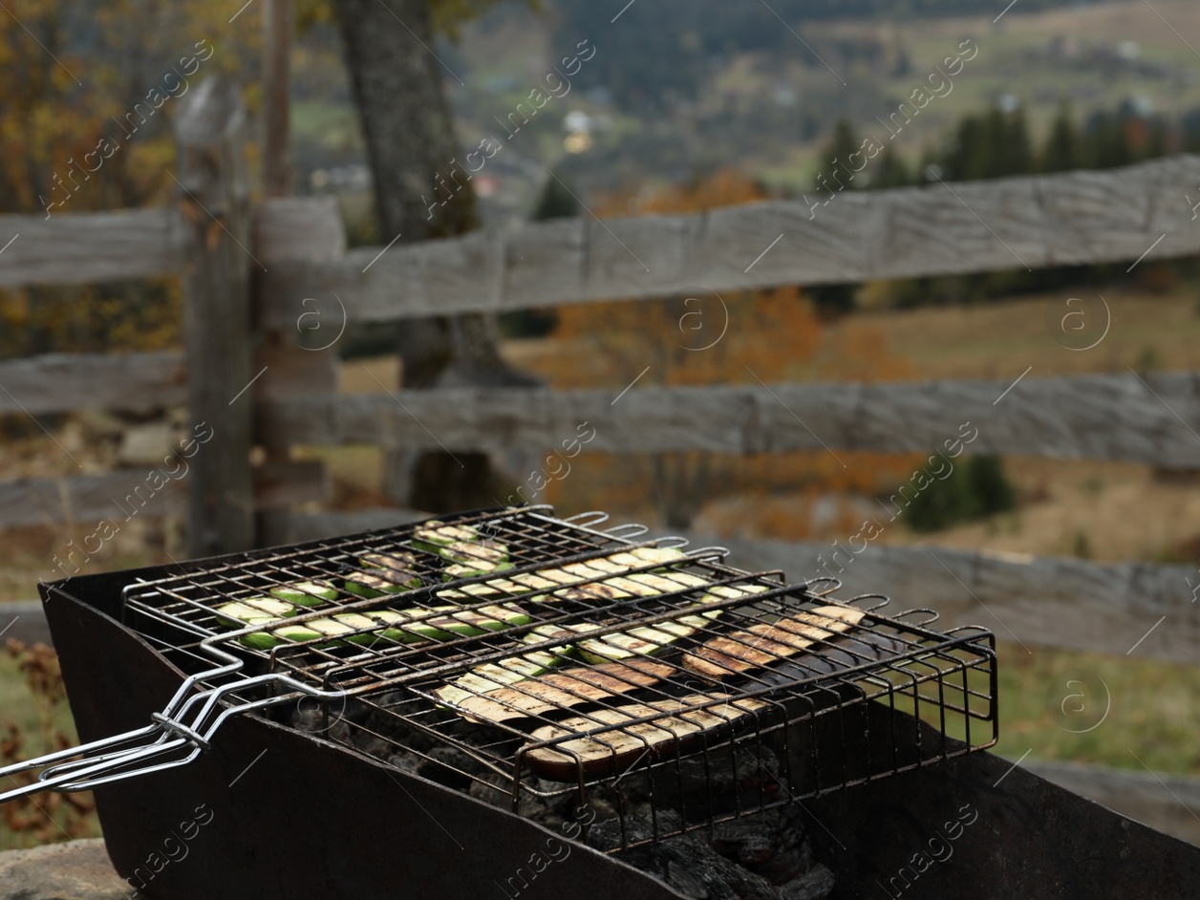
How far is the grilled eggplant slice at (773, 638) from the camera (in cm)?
212.9
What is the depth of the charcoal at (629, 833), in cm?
190.3
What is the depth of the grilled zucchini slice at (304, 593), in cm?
241.0
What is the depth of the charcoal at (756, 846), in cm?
207.0
